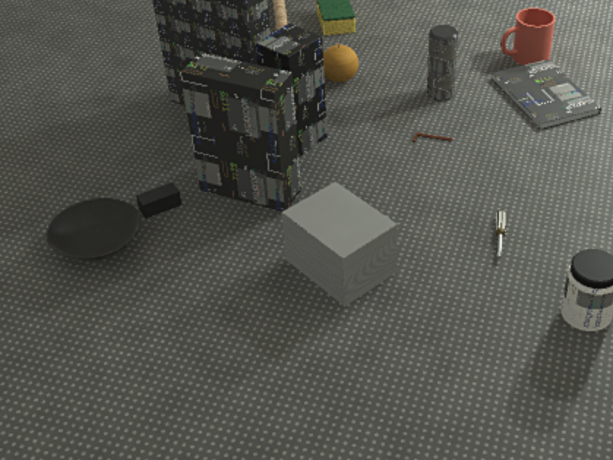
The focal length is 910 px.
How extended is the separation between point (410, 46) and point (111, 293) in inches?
32.74

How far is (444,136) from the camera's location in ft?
5.198

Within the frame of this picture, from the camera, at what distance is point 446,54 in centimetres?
161.0

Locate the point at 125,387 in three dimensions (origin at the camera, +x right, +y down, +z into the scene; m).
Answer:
(-0.235, 0.205, 1.217)

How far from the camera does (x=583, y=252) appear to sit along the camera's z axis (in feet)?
3.973

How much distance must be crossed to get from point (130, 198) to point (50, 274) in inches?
7.65

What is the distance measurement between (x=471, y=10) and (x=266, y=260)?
861 millimetres

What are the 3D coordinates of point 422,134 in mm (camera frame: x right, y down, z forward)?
(204, -170, 1594)

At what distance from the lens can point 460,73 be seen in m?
1.745

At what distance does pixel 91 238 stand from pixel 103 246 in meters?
0.030

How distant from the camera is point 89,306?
1332mm

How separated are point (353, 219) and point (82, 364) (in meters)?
0.416

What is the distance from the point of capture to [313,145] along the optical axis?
5.212 ft

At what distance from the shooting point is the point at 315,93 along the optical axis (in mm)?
1527

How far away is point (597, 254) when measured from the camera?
1.207m

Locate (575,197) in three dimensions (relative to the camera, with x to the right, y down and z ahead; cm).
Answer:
(43.9, -5.4, 145.0)

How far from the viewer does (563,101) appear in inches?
64.25

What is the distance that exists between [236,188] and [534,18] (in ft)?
2.371
